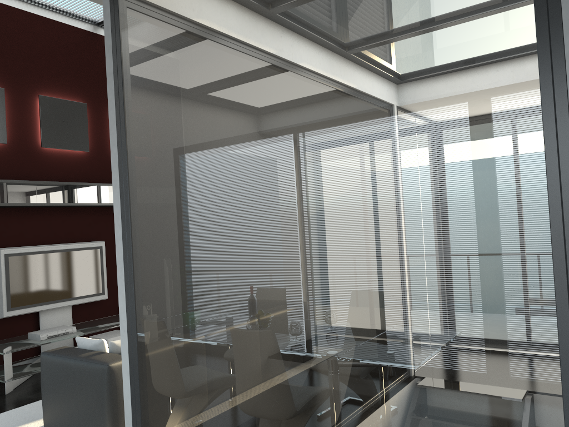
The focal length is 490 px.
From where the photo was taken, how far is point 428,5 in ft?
4.58

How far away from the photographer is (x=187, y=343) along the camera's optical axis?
1.98 m

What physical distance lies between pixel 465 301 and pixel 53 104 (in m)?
6.45

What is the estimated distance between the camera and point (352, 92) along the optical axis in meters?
1.54

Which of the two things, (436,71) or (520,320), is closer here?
(520,320)

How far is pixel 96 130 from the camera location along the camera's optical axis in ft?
23.1

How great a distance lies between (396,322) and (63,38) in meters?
6.78

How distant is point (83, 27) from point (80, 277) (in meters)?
3.51

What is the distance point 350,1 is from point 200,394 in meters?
1.53

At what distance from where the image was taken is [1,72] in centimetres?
601

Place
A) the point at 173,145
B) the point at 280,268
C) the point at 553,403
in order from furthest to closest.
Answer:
the point at 173,145 > the point at 280,268 > the point at 553,403

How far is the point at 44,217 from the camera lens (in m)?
6.34

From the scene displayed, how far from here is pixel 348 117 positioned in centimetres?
155

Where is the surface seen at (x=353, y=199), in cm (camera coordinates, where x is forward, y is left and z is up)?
(154, -21, 4)

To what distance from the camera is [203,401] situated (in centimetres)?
193

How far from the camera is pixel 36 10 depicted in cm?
643

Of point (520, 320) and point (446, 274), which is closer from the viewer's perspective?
point (520, 320)

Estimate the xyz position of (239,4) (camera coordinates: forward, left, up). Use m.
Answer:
(1.79, 0.16, 0.76)

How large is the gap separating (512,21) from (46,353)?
4.01m

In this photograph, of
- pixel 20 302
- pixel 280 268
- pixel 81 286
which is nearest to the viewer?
pixel 280 268

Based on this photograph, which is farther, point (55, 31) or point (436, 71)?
point (55, 31)

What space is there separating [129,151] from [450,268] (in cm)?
145

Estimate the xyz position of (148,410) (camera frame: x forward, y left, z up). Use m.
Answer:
(2.12, 0.58, -0.84)
